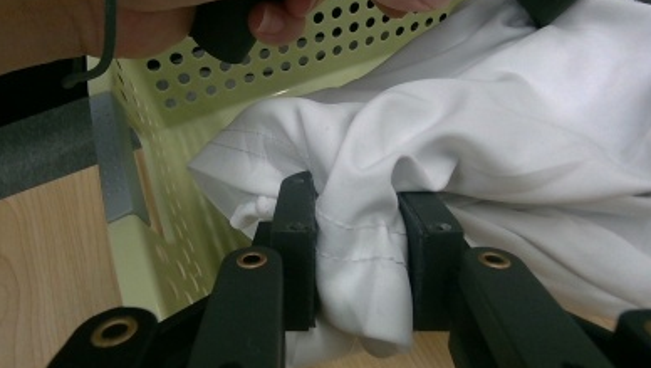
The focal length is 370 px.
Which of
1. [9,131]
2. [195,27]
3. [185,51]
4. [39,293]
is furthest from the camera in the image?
[9,131]

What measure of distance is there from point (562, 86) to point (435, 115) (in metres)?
0.05

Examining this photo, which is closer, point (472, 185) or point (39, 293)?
point (472, 185)

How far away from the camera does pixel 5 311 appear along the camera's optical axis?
19.4 centimetres

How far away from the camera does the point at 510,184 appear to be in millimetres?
94

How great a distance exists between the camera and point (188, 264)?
0.559 ft

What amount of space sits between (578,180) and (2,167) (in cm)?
142.2

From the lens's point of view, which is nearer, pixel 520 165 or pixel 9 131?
pixel 520 165

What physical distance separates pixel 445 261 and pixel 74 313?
0.20 metres

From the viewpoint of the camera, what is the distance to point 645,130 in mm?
109

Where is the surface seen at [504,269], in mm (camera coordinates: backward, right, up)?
(-67, 33, -16)

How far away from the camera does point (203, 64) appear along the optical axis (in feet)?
0.82

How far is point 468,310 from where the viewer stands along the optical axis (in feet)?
0.23

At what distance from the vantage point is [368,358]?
17.6 cm

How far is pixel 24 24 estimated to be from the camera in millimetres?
101

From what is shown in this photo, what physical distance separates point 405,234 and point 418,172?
0.02m

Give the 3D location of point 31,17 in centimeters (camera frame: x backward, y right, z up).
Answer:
(-10.1, -8.3, 4.7)
